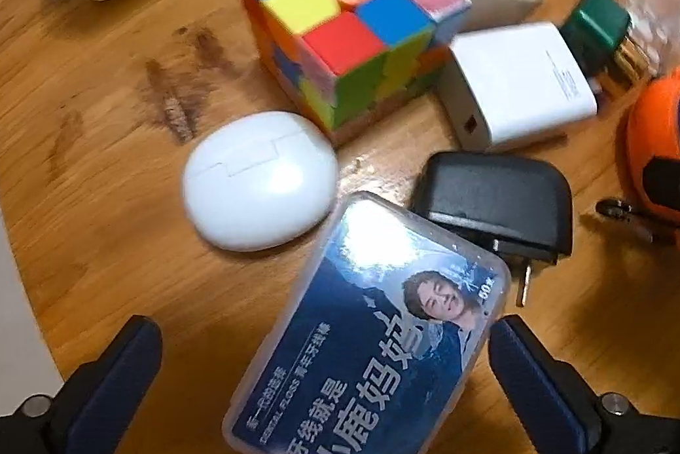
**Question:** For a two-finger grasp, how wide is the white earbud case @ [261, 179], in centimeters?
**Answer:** Around 5.4 cm

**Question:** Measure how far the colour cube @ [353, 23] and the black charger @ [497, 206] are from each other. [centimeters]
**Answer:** Around 7.2 cm

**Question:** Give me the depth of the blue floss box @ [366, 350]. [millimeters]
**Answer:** Around 102 mm

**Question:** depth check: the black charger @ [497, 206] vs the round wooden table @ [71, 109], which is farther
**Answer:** The round wooden table

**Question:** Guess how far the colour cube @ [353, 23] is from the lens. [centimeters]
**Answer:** Around 10.2 cm

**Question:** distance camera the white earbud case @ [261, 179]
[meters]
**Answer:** Around 0.129 m

